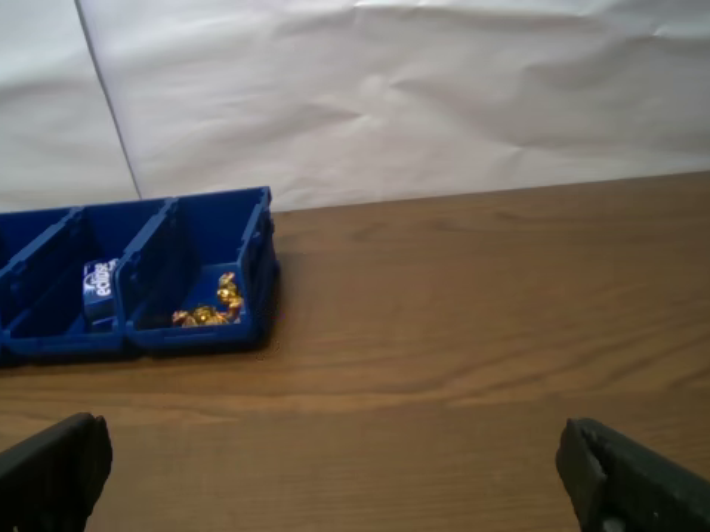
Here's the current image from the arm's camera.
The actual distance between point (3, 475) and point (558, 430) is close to twelve inches.
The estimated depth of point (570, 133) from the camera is twenty-two inches.
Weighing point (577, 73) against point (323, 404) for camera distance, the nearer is point (323, 404).
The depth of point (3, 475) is three inches.
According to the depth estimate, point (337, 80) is twenty-one inches from the camera.
